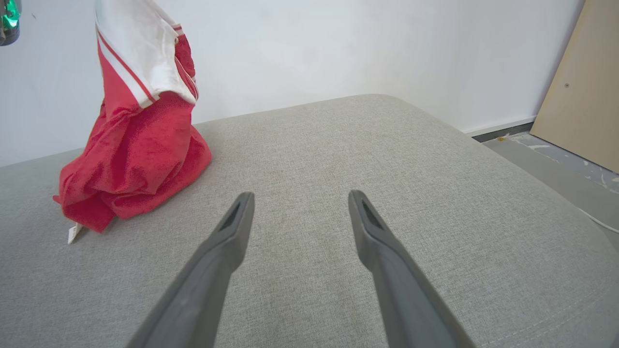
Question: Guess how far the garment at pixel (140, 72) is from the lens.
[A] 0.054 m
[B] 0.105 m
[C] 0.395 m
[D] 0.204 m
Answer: [D] 0.204 m

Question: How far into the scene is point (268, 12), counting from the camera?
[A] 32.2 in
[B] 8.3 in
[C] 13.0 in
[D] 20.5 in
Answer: [D] 20.5 in

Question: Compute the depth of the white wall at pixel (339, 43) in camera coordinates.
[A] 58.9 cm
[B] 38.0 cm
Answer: [A] 58.9 cm

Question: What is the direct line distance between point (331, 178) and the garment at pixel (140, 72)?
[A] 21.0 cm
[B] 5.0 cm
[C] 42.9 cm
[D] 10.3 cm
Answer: [A] 21.0 cm

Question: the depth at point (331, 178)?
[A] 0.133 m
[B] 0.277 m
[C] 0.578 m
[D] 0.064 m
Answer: [B] 0.277 m

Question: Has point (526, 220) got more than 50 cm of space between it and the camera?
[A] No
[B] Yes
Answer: [A] No

